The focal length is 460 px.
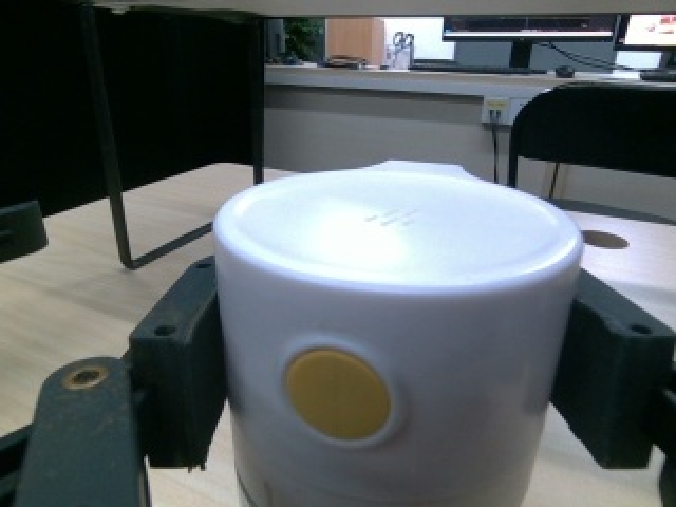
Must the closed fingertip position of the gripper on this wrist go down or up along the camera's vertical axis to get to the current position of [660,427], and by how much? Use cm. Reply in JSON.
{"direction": "down", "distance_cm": 2.0}

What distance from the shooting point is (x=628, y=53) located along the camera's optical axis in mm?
1716

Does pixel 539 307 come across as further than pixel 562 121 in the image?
No

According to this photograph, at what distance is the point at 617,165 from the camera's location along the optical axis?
2.931ft

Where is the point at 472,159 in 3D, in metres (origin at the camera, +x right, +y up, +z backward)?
(0.464, 0.325, -1.594)

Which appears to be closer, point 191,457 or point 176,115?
point 191,457

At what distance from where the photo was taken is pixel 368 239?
0.067 m

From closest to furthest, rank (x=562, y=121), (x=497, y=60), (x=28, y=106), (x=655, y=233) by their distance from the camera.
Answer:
(x=655, y=233) → (x=562, y=121) → (x=28, y=106) → (x=497, y=60)

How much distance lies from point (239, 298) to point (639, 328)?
62mm

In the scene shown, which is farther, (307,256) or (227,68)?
(227,68)

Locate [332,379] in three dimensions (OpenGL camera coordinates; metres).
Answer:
(-0.001, -0.017, -0.061)

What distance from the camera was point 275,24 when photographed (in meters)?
2.143

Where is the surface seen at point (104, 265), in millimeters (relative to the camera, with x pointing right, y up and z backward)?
(-216, -11, -424)

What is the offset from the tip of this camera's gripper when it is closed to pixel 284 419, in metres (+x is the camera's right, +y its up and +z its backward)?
(-0.016, -0.018, 0.045)

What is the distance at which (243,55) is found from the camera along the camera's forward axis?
1492 mm

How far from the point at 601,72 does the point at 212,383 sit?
6.671ft

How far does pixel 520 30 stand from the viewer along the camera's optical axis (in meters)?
1.702

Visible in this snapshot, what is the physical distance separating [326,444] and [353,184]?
4.9 centimetres

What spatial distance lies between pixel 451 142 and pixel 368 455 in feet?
5.391

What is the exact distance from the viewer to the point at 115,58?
4.670ft

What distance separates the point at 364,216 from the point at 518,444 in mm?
43

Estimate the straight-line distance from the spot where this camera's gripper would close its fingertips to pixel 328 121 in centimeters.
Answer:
173.3

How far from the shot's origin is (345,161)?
5.905ft

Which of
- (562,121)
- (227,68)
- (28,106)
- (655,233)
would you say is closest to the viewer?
(655,233)

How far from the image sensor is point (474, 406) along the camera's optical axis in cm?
6.3

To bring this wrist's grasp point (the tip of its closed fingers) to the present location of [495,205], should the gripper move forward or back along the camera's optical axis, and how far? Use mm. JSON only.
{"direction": "back", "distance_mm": 30}
